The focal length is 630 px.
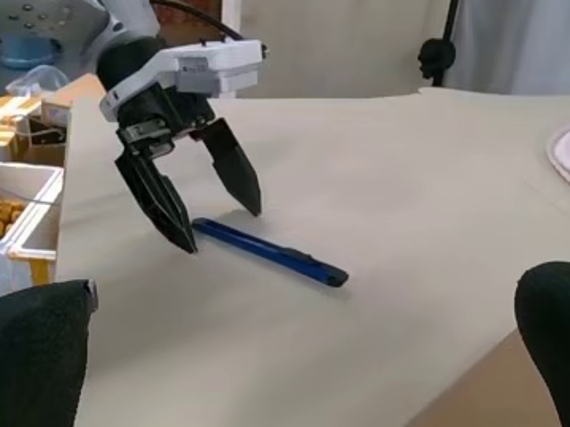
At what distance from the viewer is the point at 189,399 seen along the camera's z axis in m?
0.302

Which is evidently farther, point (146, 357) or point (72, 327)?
point (146, 357)

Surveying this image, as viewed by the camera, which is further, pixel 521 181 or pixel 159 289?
pixel 521 181

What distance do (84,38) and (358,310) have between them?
0.237 m

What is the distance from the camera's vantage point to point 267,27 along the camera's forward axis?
106.7 centimetres

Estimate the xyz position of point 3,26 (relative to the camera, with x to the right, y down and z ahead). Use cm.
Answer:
(-16.2, -10.8, 36.6)

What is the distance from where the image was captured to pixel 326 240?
442 millimetres

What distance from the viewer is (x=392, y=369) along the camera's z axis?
33.1 cm

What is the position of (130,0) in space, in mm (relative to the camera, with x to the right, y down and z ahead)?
(-96, -133, 398)

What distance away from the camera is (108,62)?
39.4cm

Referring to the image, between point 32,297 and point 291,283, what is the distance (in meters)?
0.316

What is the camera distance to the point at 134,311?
1.173 feet

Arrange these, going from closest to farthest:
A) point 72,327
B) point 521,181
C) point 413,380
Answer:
point 72,327
point 413,380
point 521,181

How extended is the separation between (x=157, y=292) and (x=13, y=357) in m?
0.308

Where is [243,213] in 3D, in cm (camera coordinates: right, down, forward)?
(-3.1, 0.0, 46.3)

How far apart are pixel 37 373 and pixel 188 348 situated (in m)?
0.265

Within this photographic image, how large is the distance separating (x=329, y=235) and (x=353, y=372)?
0.453ft

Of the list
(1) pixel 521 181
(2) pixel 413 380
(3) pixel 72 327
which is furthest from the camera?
(1) pixel 521 181

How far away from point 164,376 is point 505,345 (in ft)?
0.543

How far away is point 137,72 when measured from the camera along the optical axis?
0.388 meters

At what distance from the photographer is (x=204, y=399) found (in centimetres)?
30.3

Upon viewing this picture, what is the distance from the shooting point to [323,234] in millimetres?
448
